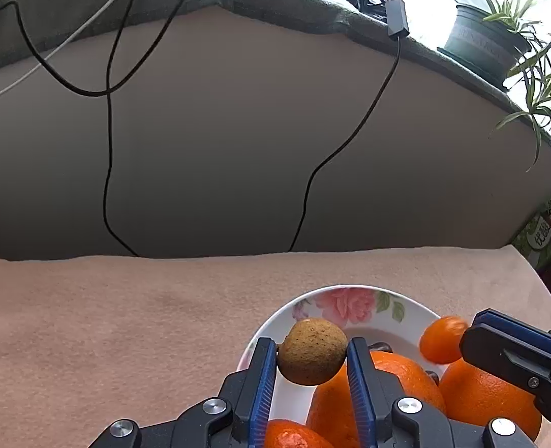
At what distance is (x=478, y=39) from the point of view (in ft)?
1.173

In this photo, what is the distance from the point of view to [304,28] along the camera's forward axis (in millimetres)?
256

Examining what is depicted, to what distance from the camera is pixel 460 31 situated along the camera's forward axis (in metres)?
0.383

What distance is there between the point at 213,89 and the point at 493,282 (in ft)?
1.232

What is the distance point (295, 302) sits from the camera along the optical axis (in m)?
0.176

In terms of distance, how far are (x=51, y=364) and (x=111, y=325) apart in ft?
0.157

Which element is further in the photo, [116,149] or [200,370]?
[116,149]

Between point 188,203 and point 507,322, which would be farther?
point 188,203

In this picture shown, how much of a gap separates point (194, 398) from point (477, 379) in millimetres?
154

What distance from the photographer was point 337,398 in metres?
0.121

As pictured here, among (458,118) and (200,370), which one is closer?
(200,370)

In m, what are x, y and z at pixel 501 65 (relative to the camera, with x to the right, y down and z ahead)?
(0.346, -0.273, 0.356)

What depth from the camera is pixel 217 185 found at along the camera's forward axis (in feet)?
1.143

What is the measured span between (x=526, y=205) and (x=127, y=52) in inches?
32.73

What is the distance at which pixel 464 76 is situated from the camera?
32.4 centimetres

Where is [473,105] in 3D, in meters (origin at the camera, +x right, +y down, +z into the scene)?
(0.272, -0.181, 0.357)

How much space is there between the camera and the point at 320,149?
35.3 centimetres

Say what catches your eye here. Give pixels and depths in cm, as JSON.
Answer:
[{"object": "white floral plate", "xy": [343, 302], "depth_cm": 19.2}, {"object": "pink cloth", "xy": [89, 346], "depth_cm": 15.1}, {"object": "potted plant", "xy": [486, 38], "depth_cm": 34.6}]
